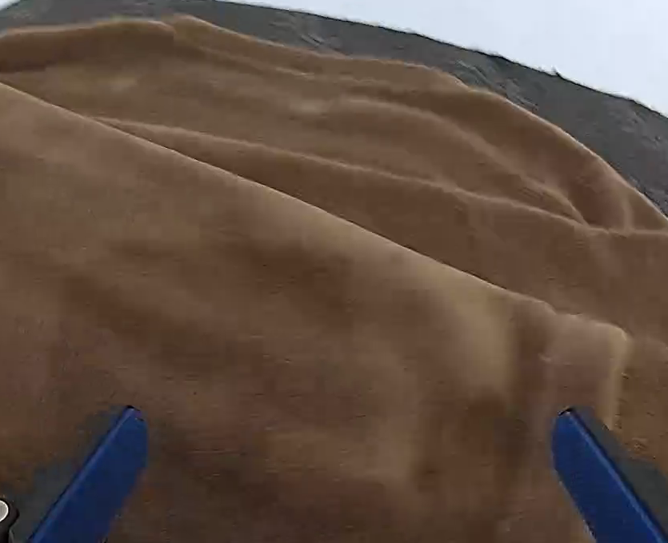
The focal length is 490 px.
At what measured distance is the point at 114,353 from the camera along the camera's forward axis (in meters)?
0.15

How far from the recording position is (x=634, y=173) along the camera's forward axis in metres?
0.31

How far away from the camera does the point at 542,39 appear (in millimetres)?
385

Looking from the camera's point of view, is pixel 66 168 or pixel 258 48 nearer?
pixel 66 168

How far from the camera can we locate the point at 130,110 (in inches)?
9.98

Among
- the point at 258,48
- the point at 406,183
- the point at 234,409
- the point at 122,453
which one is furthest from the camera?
the point at 258,48

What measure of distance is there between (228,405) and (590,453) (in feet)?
0.32

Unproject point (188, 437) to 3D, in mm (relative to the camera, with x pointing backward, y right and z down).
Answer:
(-133, -42, 48)

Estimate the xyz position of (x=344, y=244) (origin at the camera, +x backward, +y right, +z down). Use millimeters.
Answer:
(-169, 4, -9)

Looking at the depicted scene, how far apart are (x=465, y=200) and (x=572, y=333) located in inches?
3.27

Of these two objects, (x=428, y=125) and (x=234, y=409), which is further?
(x=428, y=125)

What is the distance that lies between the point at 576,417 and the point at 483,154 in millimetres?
191

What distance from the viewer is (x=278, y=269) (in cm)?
16.6

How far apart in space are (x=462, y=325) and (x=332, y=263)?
48mm

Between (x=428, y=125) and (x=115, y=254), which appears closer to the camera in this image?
(x=115, y=254)

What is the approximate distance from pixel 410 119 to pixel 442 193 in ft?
0.26

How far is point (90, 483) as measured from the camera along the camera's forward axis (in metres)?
0.08

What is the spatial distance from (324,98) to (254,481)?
0.724ft

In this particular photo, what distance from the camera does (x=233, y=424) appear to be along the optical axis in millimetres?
136

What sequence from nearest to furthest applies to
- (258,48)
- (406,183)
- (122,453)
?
1. (122,453)
2. (406,183)
3. (258,48)

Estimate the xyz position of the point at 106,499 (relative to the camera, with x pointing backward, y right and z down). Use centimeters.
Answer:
(-8.1, -4.4, 4.4)

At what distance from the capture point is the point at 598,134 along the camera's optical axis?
0.34 m

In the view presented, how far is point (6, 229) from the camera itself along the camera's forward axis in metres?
0.17
